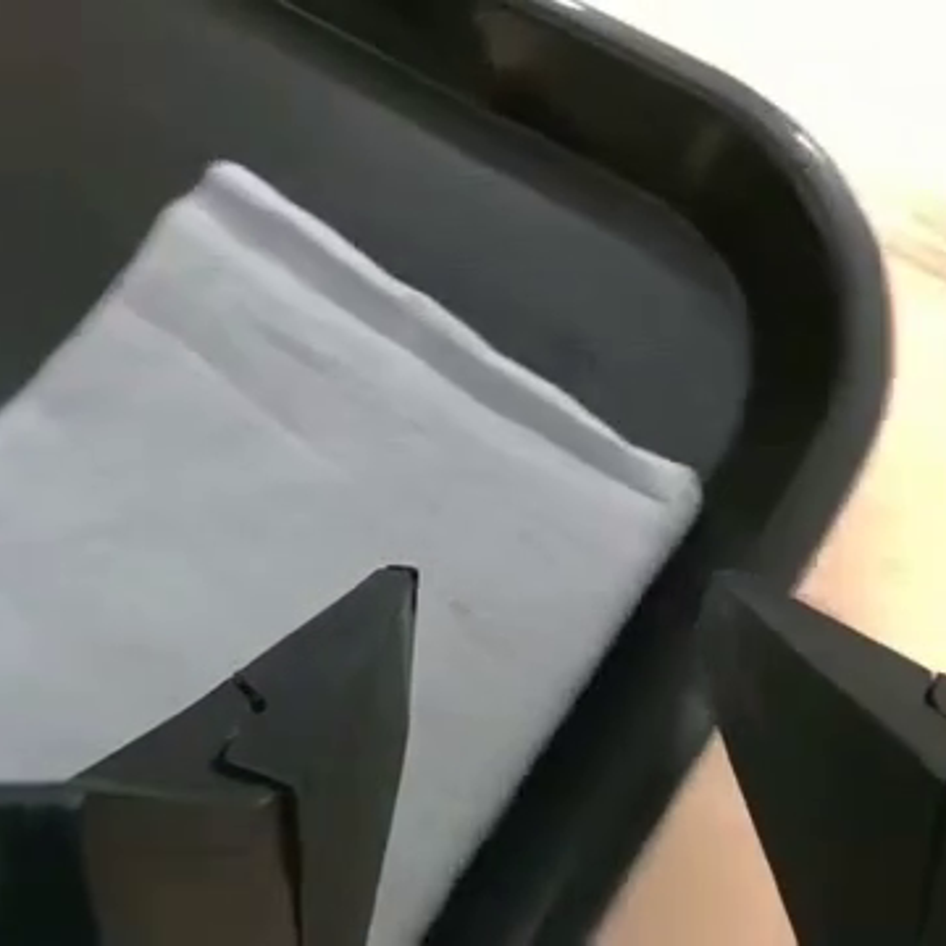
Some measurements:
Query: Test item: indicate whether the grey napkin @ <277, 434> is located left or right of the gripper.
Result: left
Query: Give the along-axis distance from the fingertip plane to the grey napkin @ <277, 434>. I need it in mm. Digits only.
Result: 78
